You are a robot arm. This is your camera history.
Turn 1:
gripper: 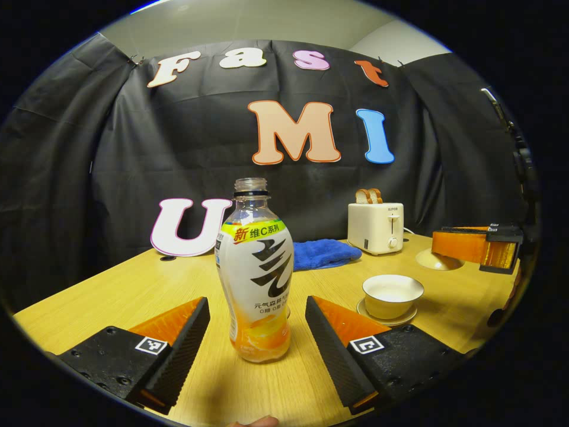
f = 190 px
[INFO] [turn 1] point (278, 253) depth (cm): 11.6
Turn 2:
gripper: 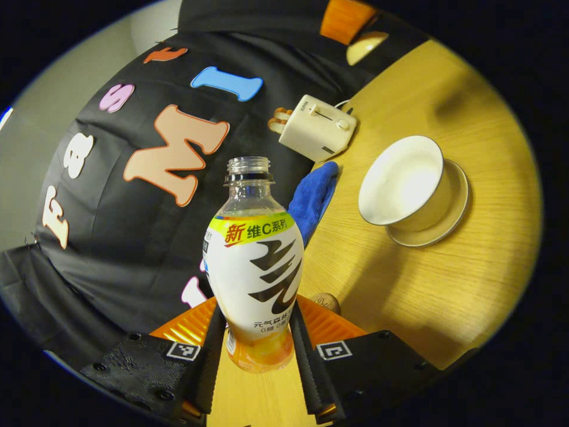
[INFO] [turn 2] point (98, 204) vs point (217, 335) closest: point (217, 335)
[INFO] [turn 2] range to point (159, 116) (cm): 52.1
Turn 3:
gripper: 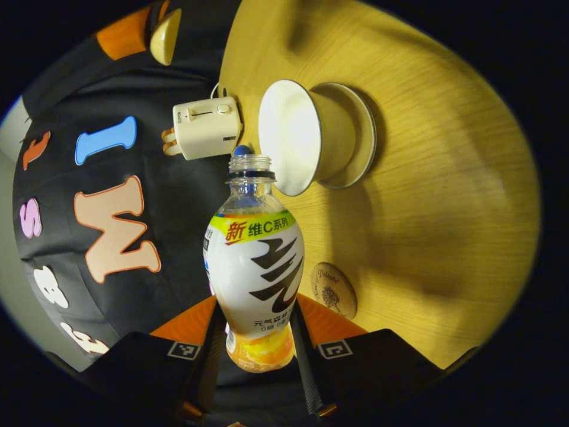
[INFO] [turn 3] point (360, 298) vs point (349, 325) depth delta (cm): 8.7
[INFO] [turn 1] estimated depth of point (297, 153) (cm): 70.3
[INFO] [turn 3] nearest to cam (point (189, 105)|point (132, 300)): point (189, 105)
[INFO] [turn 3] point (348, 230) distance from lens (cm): 17.8
